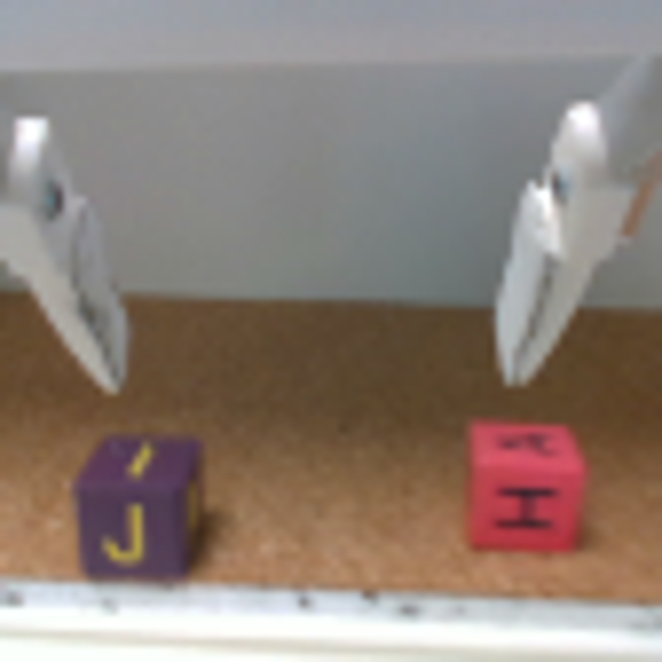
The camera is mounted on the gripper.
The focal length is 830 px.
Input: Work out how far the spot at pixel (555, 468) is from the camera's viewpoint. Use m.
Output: Approximately 0.316 m.
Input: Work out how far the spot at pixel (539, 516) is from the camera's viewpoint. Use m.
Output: Approximately 0.327 m.
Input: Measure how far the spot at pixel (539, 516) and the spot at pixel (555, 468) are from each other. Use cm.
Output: Close to 2.3 cm.
